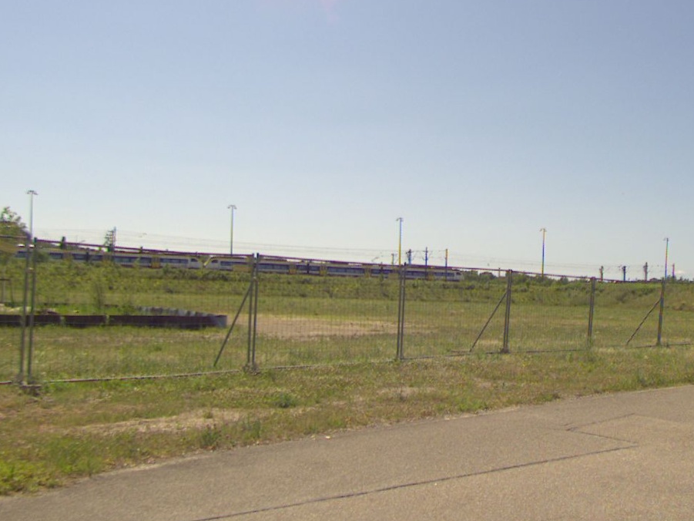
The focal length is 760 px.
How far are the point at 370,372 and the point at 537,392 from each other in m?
3.46

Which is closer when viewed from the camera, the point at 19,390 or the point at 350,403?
the point at 350,403

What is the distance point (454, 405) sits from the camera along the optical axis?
9.16 m

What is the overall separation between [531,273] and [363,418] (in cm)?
1073

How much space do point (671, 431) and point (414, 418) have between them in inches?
110

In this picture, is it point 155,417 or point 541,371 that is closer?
point 155,417

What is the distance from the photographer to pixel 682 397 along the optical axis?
10403 millimetres

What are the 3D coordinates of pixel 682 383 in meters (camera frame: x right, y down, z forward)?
(5.44, 1.92, 11.92)

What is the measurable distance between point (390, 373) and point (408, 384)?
818 millimetres

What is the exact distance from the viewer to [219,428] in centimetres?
733

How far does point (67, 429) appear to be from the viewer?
789cm

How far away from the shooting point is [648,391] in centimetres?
1081

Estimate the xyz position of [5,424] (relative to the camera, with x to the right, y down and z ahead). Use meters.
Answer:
(-3.41, 1.59, 7.95)

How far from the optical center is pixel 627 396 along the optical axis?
33.8 ft

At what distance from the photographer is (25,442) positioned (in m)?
6.99

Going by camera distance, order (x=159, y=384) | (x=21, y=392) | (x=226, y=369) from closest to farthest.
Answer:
(x=21, y=392)
(x=159, y=384)
(x=226, y=369)

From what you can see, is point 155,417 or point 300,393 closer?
point 155,417

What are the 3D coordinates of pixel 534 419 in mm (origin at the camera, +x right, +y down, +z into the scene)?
(2096, 1712, 8309)

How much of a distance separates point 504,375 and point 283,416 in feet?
18.5

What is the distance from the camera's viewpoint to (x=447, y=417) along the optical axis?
335 inches

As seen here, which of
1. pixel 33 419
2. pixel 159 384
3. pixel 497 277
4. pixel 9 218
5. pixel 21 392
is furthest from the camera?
pixel 9 218

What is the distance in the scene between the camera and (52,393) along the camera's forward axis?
32.5 ft

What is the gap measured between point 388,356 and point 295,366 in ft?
13.6
